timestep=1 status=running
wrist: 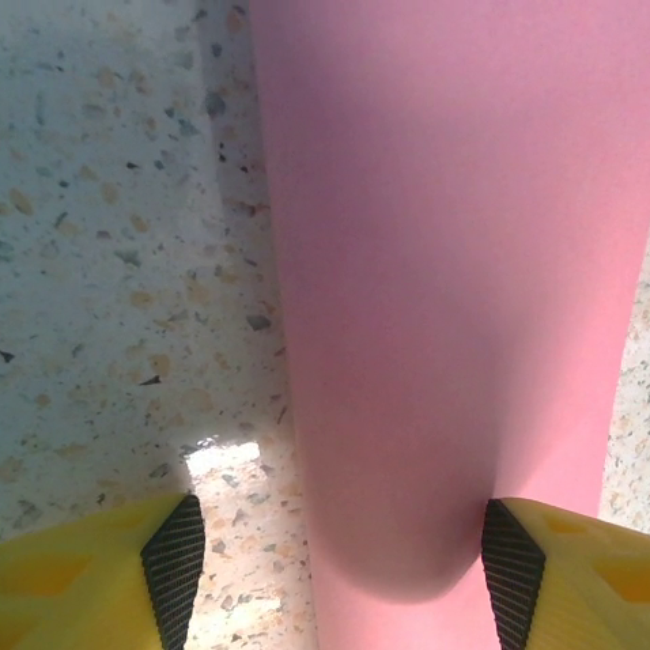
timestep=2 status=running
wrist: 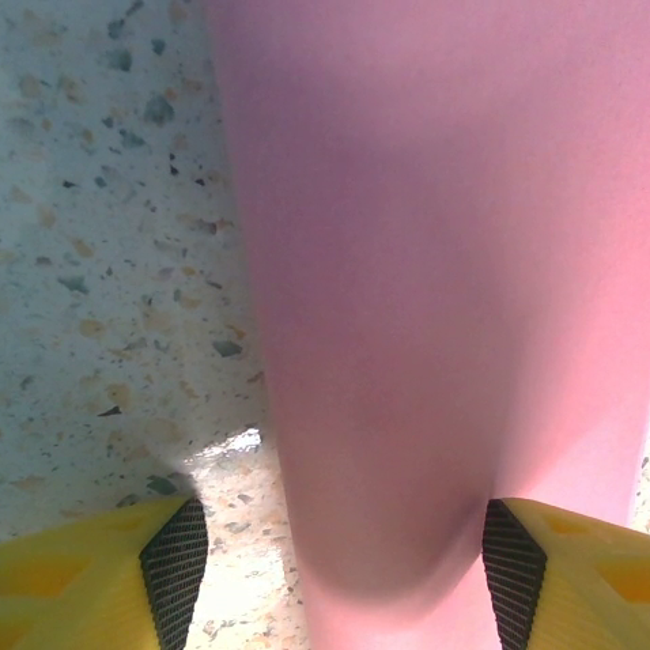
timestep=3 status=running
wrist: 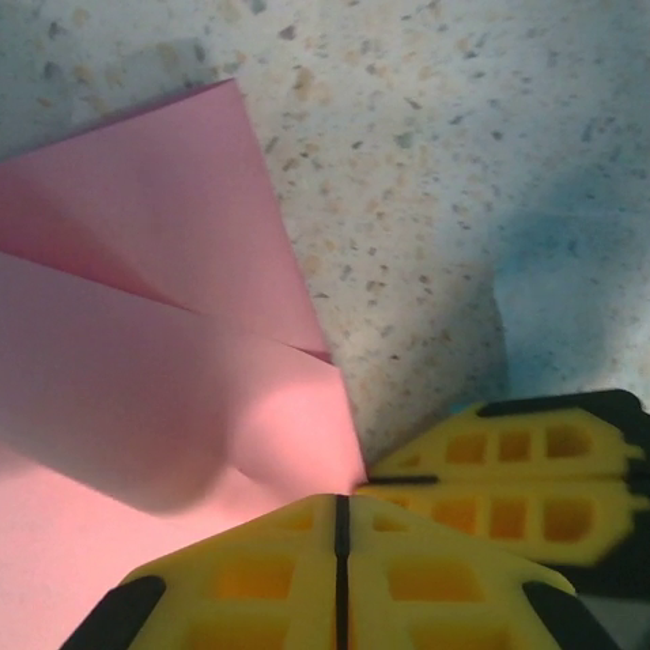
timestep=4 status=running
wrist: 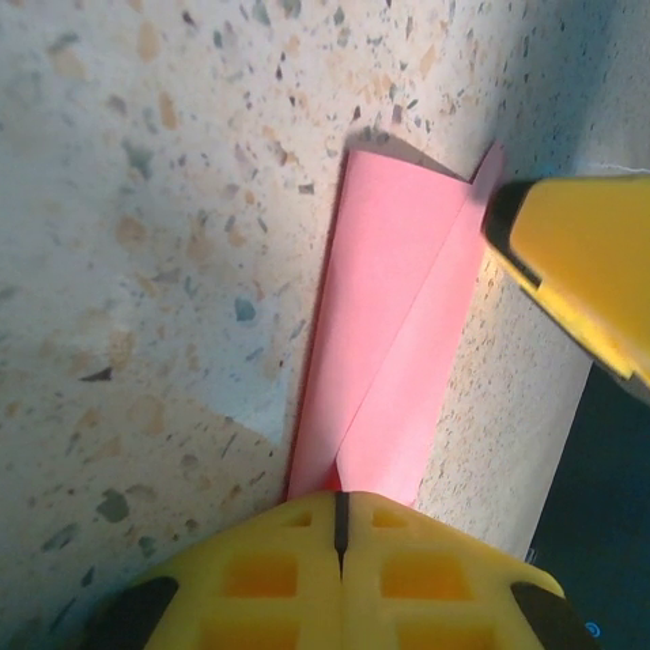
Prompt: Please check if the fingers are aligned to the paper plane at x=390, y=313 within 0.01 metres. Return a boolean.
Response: False

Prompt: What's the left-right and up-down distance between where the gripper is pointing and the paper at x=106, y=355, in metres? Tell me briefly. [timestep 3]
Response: I'd say 0.041 metres to the left and 0.027 metres up.

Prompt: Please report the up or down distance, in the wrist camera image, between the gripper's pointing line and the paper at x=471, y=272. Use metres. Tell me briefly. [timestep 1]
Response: Should be 0.037 metres up.

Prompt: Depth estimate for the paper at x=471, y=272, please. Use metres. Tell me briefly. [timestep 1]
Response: Approximately 0.098 metres.

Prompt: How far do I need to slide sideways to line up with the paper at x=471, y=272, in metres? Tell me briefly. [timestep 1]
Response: Estimate: 0.023 metres to the right.

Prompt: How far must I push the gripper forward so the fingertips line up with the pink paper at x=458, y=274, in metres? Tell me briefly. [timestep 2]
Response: 0.016 metres.

